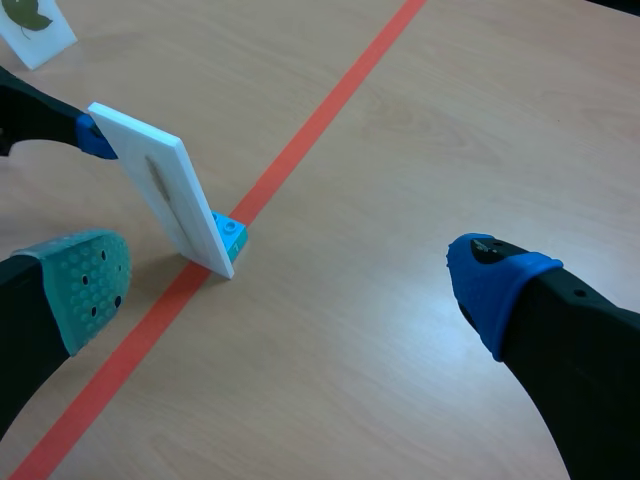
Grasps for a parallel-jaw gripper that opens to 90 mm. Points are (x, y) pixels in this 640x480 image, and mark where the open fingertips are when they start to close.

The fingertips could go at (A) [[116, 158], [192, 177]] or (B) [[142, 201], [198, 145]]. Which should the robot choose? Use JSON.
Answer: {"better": "B", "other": "too_narrow"}

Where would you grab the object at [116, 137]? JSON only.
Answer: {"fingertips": [[86, 148], [226, 188]]}

